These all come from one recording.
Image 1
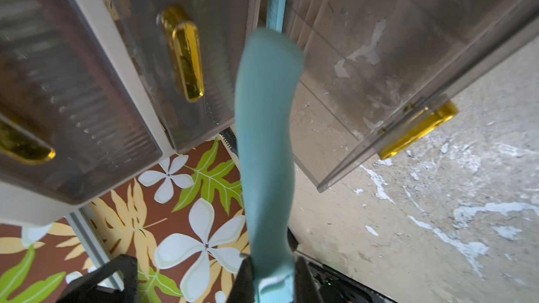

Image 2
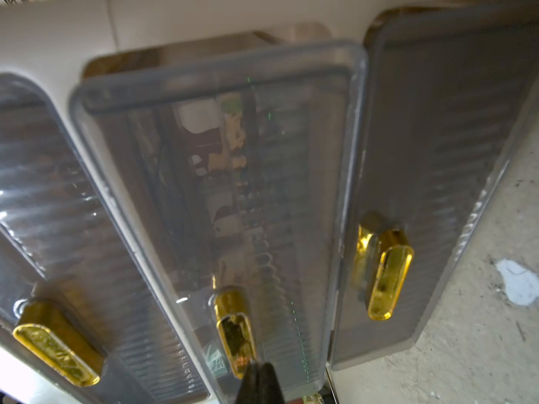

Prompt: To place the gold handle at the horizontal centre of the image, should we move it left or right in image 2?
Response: right

